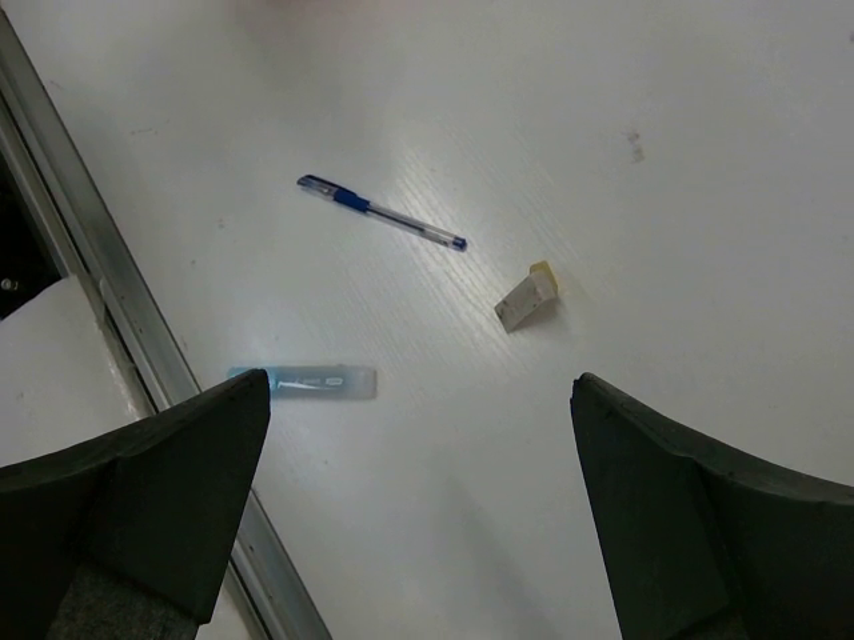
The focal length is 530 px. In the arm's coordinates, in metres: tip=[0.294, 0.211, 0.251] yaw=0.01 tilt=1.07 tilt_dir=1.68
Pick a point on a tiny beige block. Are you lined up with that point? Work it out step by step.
Tiny beige block: at (527, 298)
Where the gripper would land if lowered straight down: (490, 405)
Error right in the image ≈ 0.029 m
Error up in the image ≈ 0.068 m
Image right, in the arm's axes = (cos(yaw), sin(yaw)) = (cos(0.01), sin(0.01)) = (1.000, 0.010)
Image up, in the arm's axes = (-sin(yaw), cos(yaw)) = (-0.010, 1.000)
Move = error right × image right + error up × image up = 0.029 × (1.000, 0.010) + 0.068 × (-0.010, 1.000) = (0.028, 0.068) m
Goal = tip + move = (0.294, 0.211) + (0.028, 0.068) = (0.322, 0.279) m
Distance to move = √(0.028² + 0.068²) = 0.074 m
Lined up (within 0.02 m)? 0.074 ≥ 0.02, so no
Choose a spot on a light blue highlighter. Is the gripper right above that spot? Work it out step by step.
Light blue highlighter: at (304, 382)
Where the gripper would land if lowered straight down: (490, 405)
Error right in the image ≈ -0.138 m
Error up in the image ≈ 0.016 m
Image right, in the arm's axes = (cos(yaw), sin(yaw)) = (cos(0.01), sin(0.01)) = (1.000, 0.010)
Image up, in the arm's axes = (-sin(yaw), cos(yaw)) = (-0.010, 1.000)
Move = error right × image right + error up × image up = -0.138 × (1.000, 0.010) + 0.016 × (-0.010, 1.000) = (-0.138, 0.015) m
Goal = tip + move = (0.294, 0.211) + (-0.138, 0.015) = (0.156, 0.226) m
Distance to move = √((-0.138)² + 0.015²) = 0.139 m
Lined up (within 0.02 m)? 0.139 ≥ 0.02, so no
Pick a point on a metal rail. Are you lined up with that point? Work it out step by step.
Metal rail: at (122, 307)
Where the gripper would land if lowered straight down: (490, 405)
Error right in the image ≈ -0.317 m
Error up in the image ≈ 0.083 m
Image right, in the arm's axes = (cos(yaw), sin(yaw)) = (cos(0.01), sin(0.01)) = (1.000, 0.010)
Image up, in the arm's axes = (-sin(yaw), cos(yaw)) = (-0.010, 1.000)
Move = error right × image right + error up × image up = -0.317 × (1.000, 0.010) + 0.083 × (-0.010, 1.000) = (-0.318, 0.080) m
Goal = tip + move = (0.294, 0.211) + (-0.318, 0.080) = (-0.024, 0.291) m
Distance to move = √((-0.318)² + 0.080²) = 0.328 m
Lined up (within 0.02 m)? 0.328 ≥ 0.02, so no
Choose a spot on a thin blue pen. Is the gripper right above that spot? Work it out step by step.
Thin blue pen: at (380, 212)
Where the gripper would land if lowered straight down: (490, 405)
Error right in the image ≈ -0.085 m
Error up in the image ≈ 0.150 m
Image right, in the arm's axes = (cos(yaw), sin(yaw)) = (cos(0.01), sin(0.01)) = (1.000, 0.010)
Image up, in the arm's axes = (-sin(yaw), cos(yaw)) = (-0.010, 1.000)
Move = error right × image right + error up × image up = -0.085 × (1.000, 0.010) + 0.150 × (-0.010, 1.000) = (-0.087, 0.149) m
Goal = tip + move = (0.294, 0.211) + (-0.087, 0.149) = (0.207, 0.360) m
Distance to move = √((-0.087)² + 0.149²) = 0.173 m
Lined up (within 0.02 m)? 0.173 ≥ 0.02, so no
